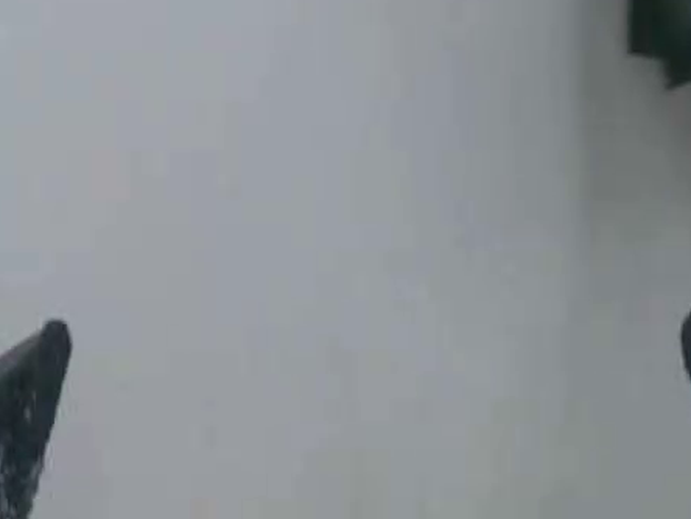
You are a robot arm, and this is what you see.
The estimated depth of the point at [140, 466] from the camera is 56 cm.
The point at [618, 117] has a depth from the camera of 52 cm.
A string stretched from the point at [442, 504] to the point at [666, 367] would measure 19 cm.
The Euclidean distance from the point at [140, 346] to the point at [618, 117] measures 35 cm.
